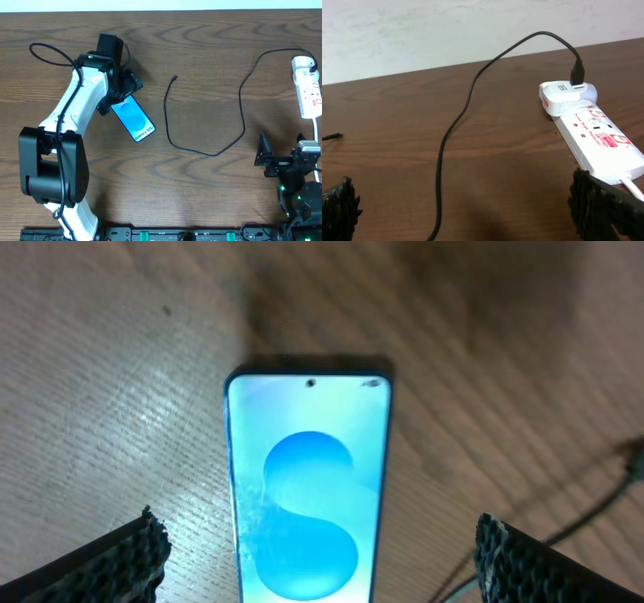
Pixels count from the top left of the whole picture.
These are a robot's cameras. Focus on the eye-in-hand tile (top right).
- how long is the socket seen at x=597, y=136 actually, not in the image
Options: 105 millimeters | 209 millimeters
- 105 millimeters
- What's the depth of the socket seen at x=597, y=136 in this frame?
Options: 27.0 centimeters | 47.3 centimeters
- 27.0 centimeters
